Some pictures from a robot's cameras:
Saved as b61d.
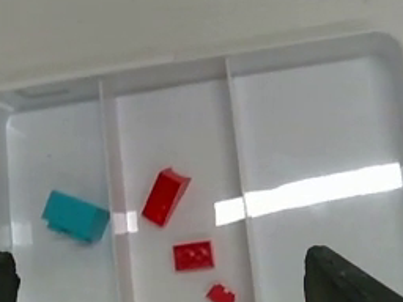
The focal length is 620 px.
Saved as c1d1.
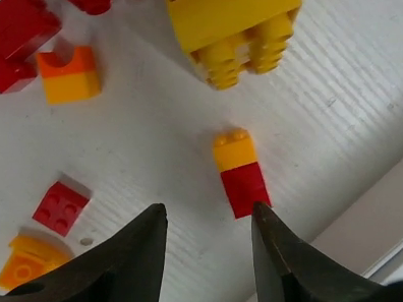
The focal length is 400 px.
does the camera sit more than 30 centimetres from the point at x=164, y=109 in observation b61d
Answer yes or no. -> yes
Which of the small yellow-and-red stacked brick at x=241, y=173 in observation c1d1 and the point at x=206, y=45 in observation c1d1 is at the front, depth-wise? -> the point at x=206, y=45 in observation c1d1
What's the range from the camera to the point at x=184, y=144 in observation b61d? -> 40.4 centimetres
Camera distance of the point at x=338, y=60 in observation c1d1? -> 15.8 centimetres
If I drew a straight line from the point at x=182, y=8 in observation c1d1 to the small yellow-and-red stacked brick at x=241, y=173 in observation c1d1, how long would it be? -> 7.4 centimetres
